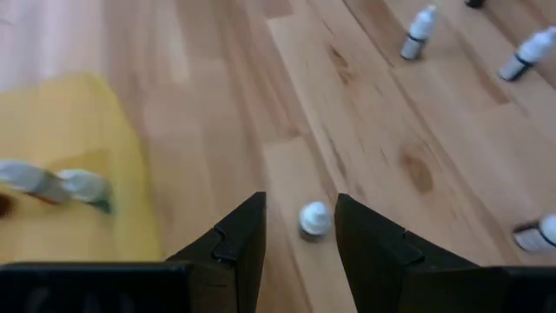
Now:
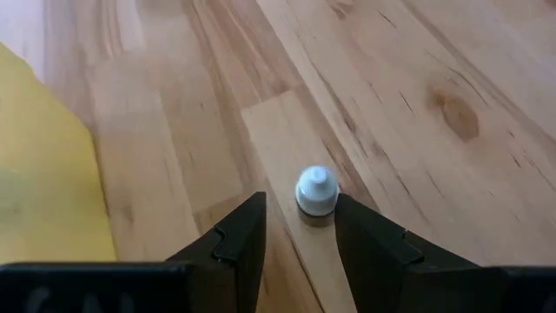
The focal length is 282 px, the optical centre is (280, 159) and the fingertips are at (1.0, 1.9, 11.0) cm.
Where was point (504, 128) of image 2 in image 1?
[449, 188]
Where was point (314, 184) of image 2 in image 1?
[315, 214]
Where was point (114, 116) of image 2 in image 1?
[161, 136]
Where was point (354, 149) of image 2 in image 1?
[344, 190]
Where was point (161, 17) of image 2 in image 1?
[204, 59]
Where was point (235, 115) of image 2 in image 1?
[257, 149]
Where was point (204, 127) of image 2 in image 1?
[233, 156]
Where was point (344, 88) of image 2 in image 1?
[341, 140]
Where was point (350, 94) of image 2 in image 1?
[345, 146]
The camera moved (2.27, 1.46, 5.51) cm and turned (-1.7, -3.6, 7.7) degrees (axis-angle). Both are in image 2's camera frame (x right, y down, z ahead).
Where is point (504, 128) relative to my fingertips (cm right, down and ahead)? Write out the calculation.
Same point in image 1: (449, 188)
Lens distortion: small
Corrected for the turn = (449, 188) rotated by (1.7, 3.6, -7.7) degrees = (476, 156)
Parallax in x = 476 - 504 = -28 px
Pixels from centre = 476 - 280 = 196 px
Depth = (focal length · move right - pixels from centre · move ahead) / parallax = (282 · 2.27 - 196 · 5.51) / (-28) = (640.14 - 1079.96) / (-28) = -439.82 / (-28) = 15.7 cm
Right of the camera = (x - centre x) · depth / focal length = (504 - 280) · 15.7 / 282 = 12.5 cm
Down from the camera = (y - centre y) · depth / focal length = (128 - 159) · 15.7 / 282 = -1.7 cm
From the fingertips = (right, down, depth) - fingertips = (12.5, -1.7, 15.7) - (1.0, 1.9, 11.0) = (11.5, -3.6, 4.7) cm
Would closing now pinch that exact spot? no
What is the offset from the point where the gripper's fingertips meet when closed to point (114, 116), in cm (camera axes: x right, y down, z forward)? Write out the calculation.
Same point in image 1: (161, 136)
Lens distortion: small
Corrected for the turn = (161, 136) rotated by (1.7, 3.6, -7.7) degrees = (179, 143)
Parallax in x = 179 - 114 = 65 px
Pixels from centre = 179 - 280 = -101 px
Depth = (focal length · move right - pixels from centre · move ahead) / parallax = (282 · 2.27 - (-101) · 5.51) / 65 = (640.14 - (-556.51)) / 65 = 1196.65 / 65 = 18.4 cm
Right of the camera = (x - centre x) · depth / focal length = (114 - 280) · 18.4 / 282 = -10.8 cm
Down from the camera = (y - centre y) · depth / focal length = (116 - 159) · 18.4 / 282 = -2.8 cm
From the fingertips = (right, down, depth) - fingertips = (-10.8, -2.8, 18.4) - (1.0, 1.9, 11.0) = (-11.8, -4.7, 7.4) cm
Would closing now pinch that exact spot? no
